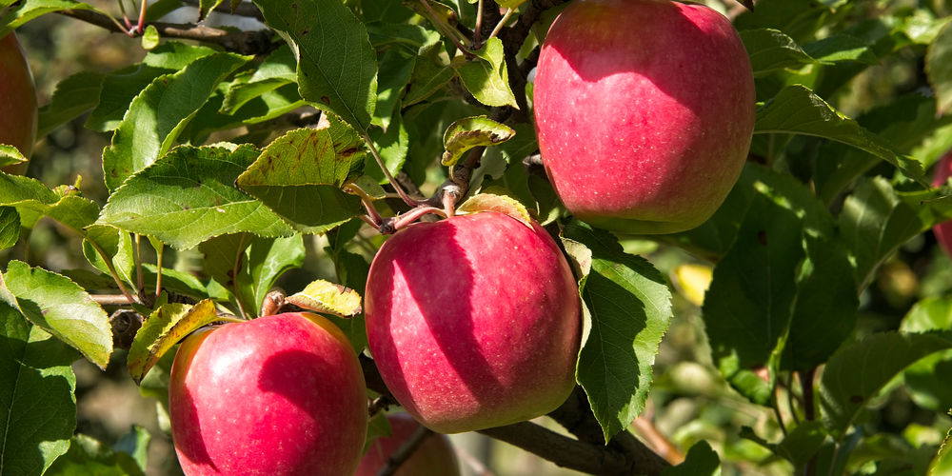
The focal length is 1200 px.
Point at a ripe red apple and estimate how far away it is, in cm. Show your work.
Position in the image: (474, 321)
Opposite edges: (402, 229), (546, 412)
Size in pixels = √((546 - 402)² + (412 - 229)²) = 233 px
Actual size ≈ 7.9 cm
Depth = focal length × actual size / size in pixels = 1200 × 7.9 / 233 = 40.7 cm
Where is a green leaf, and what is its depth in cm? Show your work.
Position in the image: (618, 328)
Opposite edges: (612, 235), (622, 429)
Size in pixels = √((622 - 612)² + (429 - 235)²) = 194 px
Actual size ≈ 6.9 cm
Depth = focal length × actual size / size in pixels = 1200 × 6.9 / 194 = 42.7 cm
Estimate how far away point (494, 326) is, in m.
0.398
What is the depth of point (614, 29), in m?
0.407
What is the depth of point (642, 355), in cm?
42.0
